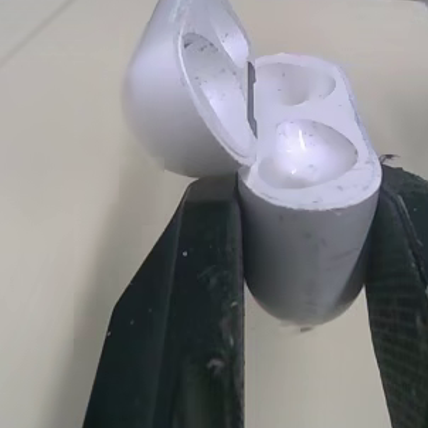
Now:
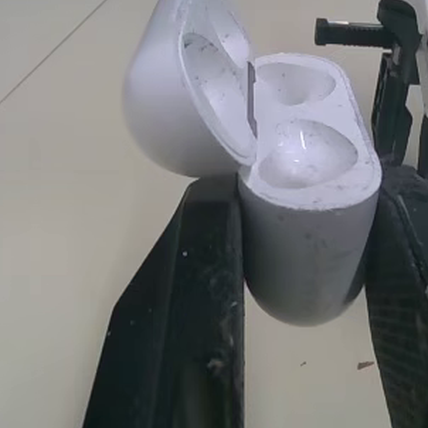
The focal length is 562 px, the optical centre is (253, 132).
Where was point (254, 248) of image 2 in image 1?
on the gripper
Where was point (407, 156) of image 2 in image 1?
hidden
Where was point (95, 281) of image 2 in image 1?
[72, 262]
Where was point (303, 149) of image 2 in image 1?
moved
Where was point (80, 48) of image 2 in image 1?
[53, 43]
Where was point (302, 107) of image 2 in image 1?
moved
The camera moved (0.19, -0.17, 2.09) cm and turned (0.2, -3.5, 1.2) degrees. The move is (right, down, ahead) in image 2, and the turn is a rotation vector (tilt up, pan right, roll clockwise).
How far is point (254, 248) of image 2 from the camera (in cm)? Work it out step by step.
Same point in image 1: it moves with the camera, so can't triangulate
Depth ≈ 8.0 cm
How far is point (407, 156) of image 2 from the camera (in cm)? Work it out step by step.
Same point in image 1: hidden, so can't triangulate
Depth ≈ 33.0 cm
